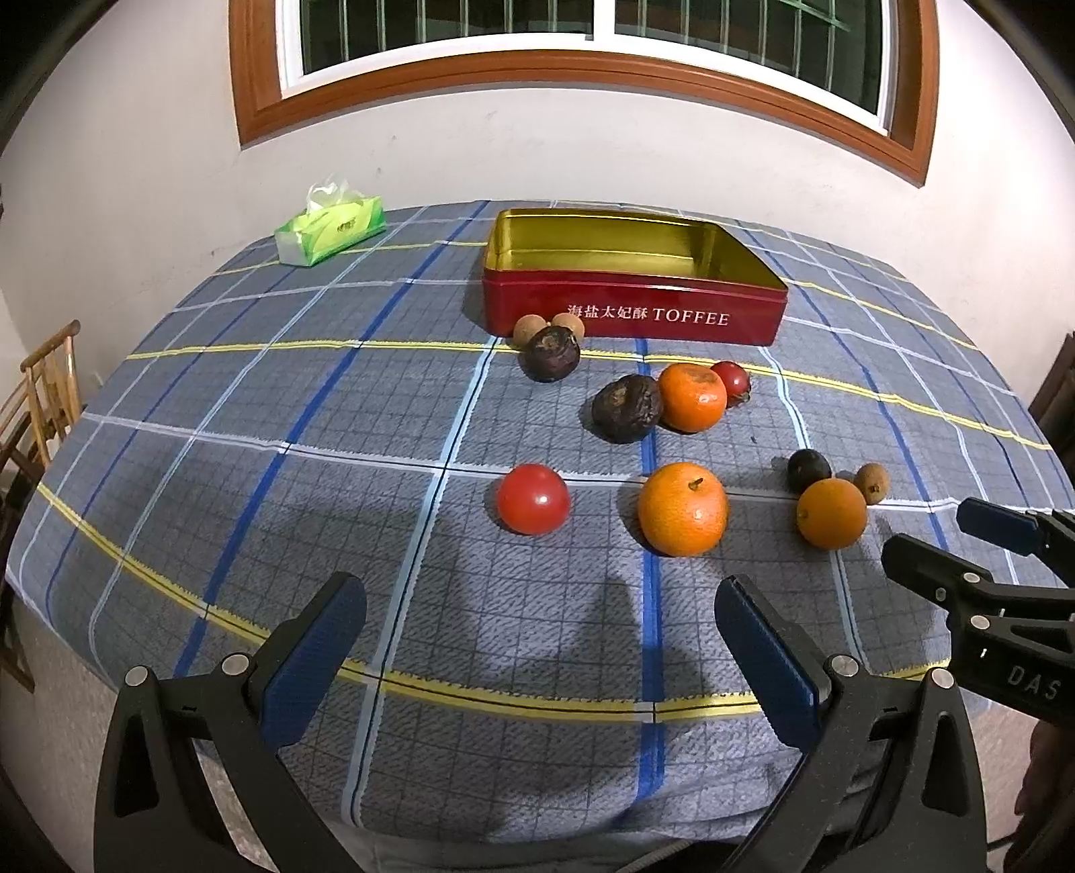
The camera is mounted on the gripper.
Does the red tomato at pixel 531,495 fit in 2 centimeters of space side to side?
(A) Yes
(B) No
B
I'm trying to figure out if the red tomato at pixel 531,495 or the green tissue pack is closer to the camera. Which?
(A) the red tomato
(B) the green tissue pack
A
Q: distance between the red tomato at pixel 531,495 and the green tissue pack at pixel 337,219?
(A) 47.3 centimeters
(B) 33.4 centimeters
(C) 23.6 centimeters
A
